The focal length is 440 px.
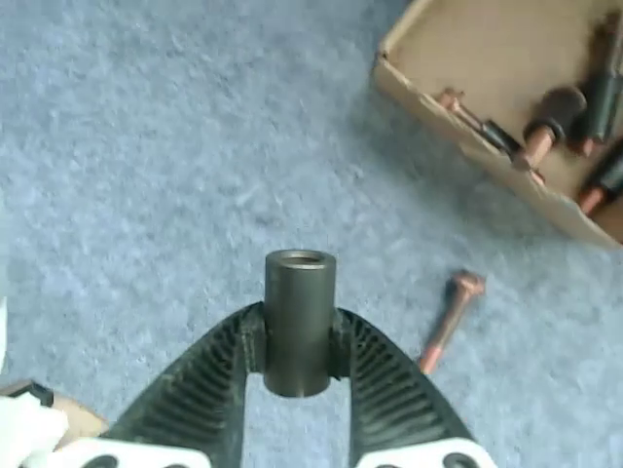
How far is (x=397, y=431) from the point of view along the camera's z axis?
0.08 m

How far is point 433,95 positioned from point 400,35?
0.06 meters

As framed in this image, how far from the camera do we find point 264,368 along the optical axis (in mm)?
111

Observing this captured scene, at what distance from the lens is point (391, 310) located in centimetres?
25.6

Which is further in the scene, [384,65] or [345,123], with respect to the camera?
[345,123]

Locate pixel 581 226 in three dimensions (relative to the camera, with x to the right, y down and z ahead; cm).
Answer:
(12.3, -0.4, 20.9)

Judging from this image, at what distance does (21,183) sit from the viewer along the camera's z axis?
257mm

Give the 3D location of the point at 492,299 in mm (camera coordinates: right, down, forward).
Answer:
(97, 38, 253)

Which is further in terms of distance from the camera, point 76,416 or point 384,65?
point 76,416

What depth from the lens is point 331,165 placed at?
0.25 m

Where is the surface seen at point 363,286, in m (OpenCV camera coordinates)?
(0.024, 0.030, 0.255)

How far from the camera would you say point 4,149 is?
0.26m

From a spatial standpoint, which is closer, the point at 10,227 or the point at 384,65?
the point at 384,65

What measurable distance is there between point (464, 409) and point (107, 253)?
0.23m

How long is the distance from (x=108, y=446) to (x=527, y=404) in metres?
0.25

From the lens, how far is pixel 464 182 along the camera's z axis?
24.7 cm

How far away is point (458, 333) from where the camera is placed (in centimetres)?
25.6

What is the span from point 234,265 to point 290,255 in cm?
15.6

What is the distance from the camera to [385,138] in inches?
9.71

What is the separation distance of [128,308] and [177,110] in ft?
0.39

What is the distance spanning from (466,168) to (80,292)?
0.24 meters
